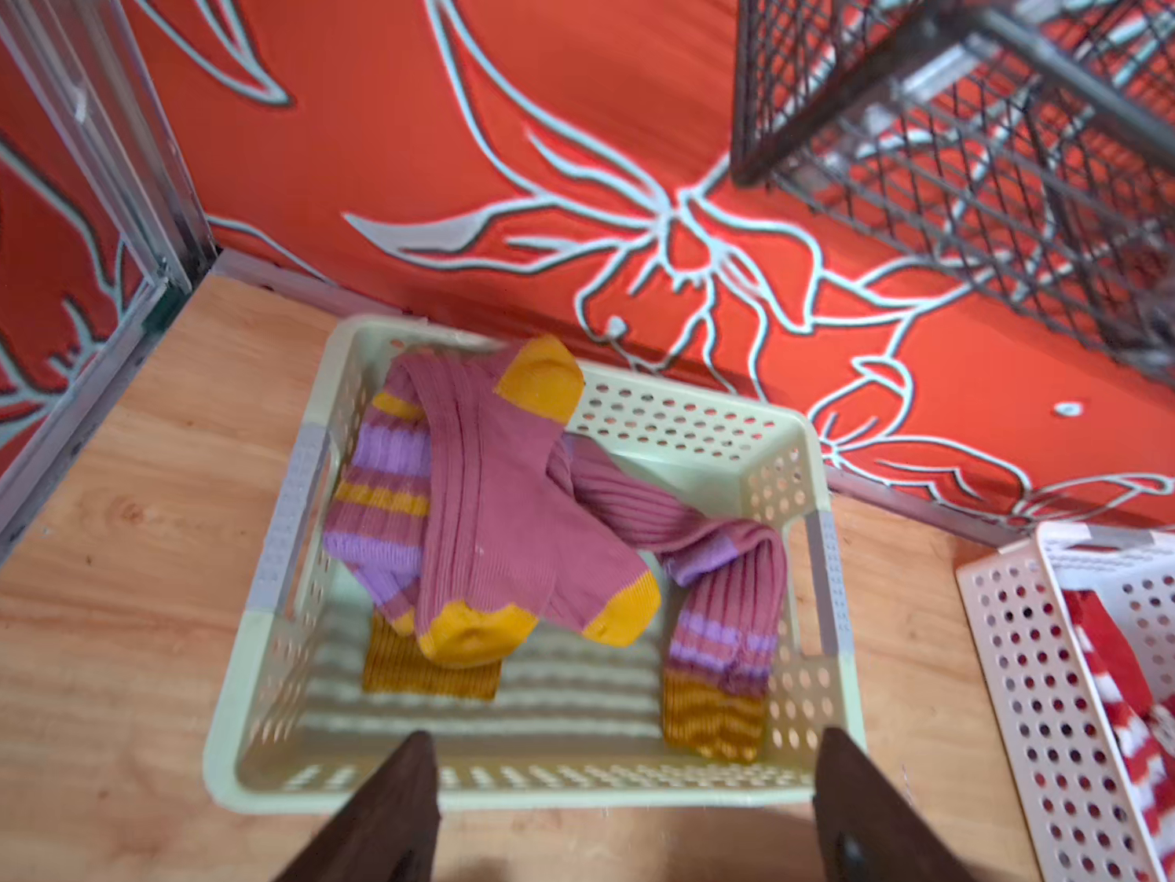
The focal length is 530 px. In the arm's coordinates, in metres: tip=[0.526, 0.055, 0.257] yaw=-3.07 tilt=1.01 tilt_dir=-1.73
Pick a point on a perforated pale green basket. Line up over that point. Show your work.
Perforated pale green basket: pixel (510, 791)
Going straight down, the gripper lands at: (478, 763)
Offset right in the picture: about 0.005 m
Offset up in the picture: about -0.009 m
Picture right, in the arm's axes = (cos(yaw), sin(yaw)) = (cos(-3.07), sin(-3.07)) = (-0.997, -0.072)
Picture up, in the arm's axes = (-sin(yaw), cos(yaw)) = (0.072, -0.997)
Move = offset right * picture right + offset up * picture up = 0.005 * (-0.997, -0.072) + (-0.009) * (0.072, -0.997) = (-0.006, 0.009) m
Target = tip + move = (0.526, 0.055) + (-0.006, 0.009) = (0.520, 0.064) m
Length of the move = sqrt((-0.006)^2 + 0.009^2) = 0.011 m
Already lined up (within 0.02 m)? 0.011 < 0.02, so yes
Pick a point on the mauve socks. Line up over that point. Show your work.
Mauve socks: pixel (503, 506)
Going straight down, the gripper lands at: (478, 763)
Offset right in the picture: about -0.008 m (as if seen from straight overhead; perspective puts the point's pixel right of the landing spot)
Offset up in the picture: about 0.108 m
Picture right, in the arm's axes = (cos(yaw), sin(yaw)) = (cos(-3.07), sin(-3.07)) = (-0.997, -0.072)
Picture up, in the arm's axes = (-sin(yaw), cos(yaw)) = (0.072, -0.997)
Move = offset right * picture right + offset up * picture up = -0.008 * (-0.997, -0.072) + 0.108 * (0.072, -0.997) = (0.016, -0.107) m
Target = tip + move = (0.526, 0.055) + (0.016, -0.107) = (0.542, -0.052) m
Length of the move = sqrt(0.016^2 + (-0.107)^2) = 0.108 m
Already lined up (within 0.02 m)? 0.108 >= 0.02, so no
